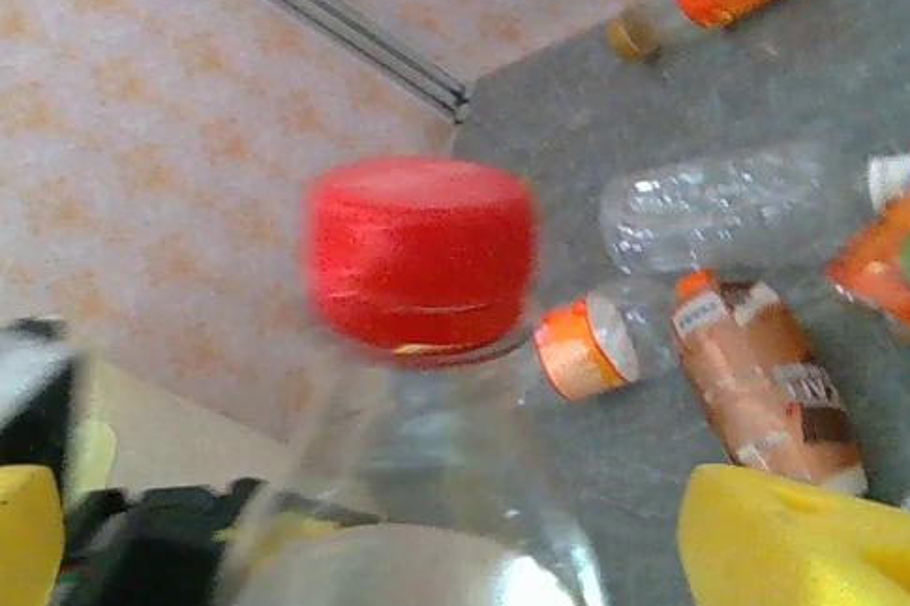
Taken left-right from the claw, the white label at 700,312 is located 6.5 in to the right.
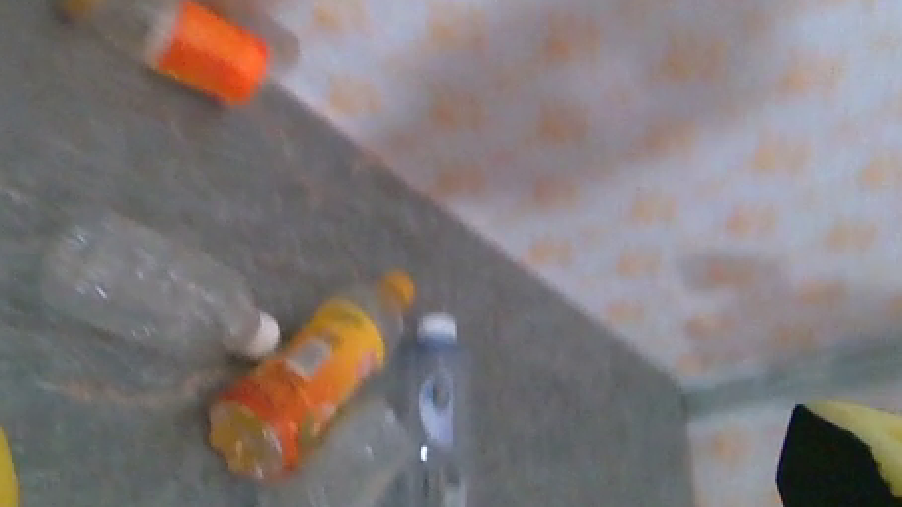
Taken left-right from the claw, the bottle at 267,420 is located 3.0 in to the left.
